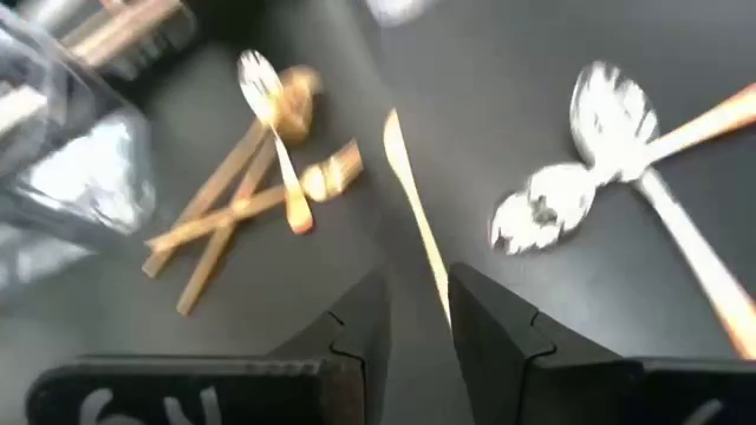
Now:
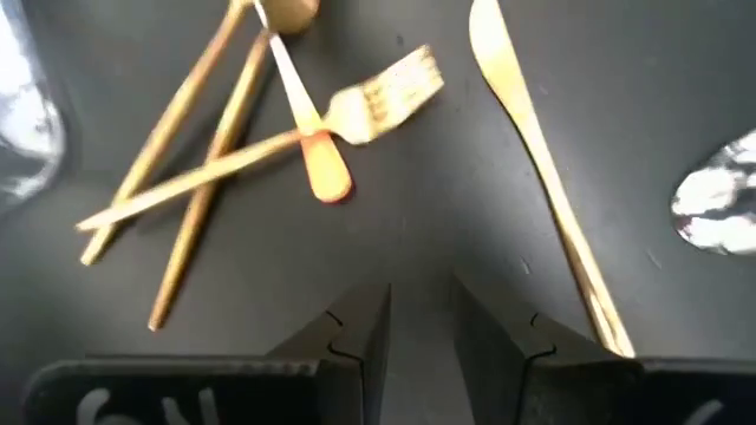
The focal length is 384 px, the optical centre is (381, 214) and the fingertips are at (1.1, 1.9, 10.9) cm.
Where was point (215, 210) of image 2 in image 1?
[232, 245]
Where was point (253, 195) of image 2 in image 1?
[255, 232]
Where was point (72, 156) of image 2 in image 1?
[158, 212]
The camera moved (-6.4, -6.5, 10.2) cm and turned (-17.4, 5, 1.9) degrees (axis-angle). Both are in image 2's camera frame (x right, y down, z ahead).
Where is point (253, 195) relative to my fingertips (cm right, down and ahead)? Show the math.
Same point in image 1: (255, 232)
Lens distortion: small
With the camera's turn undone = (255, 232) rotated by (17.4, -5, -1.9) degrees = (210, 117)
Disparity in y = 117 - 195 = -78 px
Pixels from centre = 117 - 214 = -97 px
Depth = (focal length * move down - pixels from centre * move ahead) / disparity = (384 * (-6.5) - (-97) * 10.2) / (-78) = (-2496 - (-989.4)) / (-78) = -1506.6 / (-78) = 19.3 cm
Right of the camera = (x - centre x) * depth / focal length = (253 - 381) * 19.3 / 384 = -6.4 cm
Down from the camera = (y - centre y) * depth / focal length = (195 - 214) * 19.3 / 384 = -1.0 cm
Offset = (right, down, depth) - fingertips = (-6.4, -1.0, 19.3) - (1.1, 1.9, 10.9) = (-7.5, -2.9, 8.4) cm
Between the fingers? no
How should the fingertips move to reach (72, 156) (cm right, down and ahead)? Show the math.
Same point in image 1: (158, 212)
Lens distortion: small
With the camera's turn undone = (158, 212) rotated by (17.4, -5, -1.9) degrees = (96, 97)
Disparity in y = 97 - 156 = -59 px
Pixels from centre = 97 - 214 = -117 px
Depth = (focal length * move down - pixels from centre * move ahead) / disparity = (384 * (-6.5) - (-117) * 10.2) / (-59) = (-2496 - (-1193.4)) / (-59) = -1302.6 / (-59) = 22.1 cm
Right of the camera ≈ -18.0 cm
Down from the camera ≈ -3.4 cm
Offset = (right, down, depth) - fingertips = (-18.0, -3.4, 22.1) - (1.1, 1.9, 10.9) = (-19.1, -5.3, 11.2) cm
Between the fingers? no
